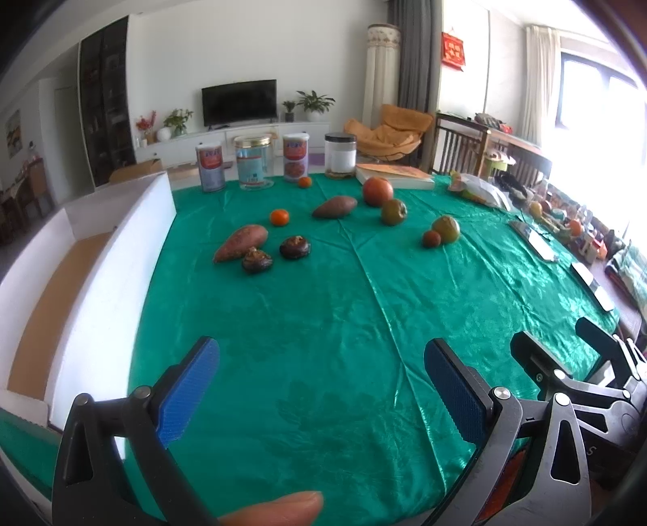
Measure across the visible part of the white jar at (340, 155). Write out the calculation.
Real span ≈ 8.1 cm
Edge pixels: (324, 155), (356, 155)
Span in the image = 356 − 324 = 32 px
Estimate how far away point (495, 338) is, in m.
0.245
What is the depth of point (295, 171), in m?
0.578
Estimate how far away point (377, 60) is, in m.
2.043
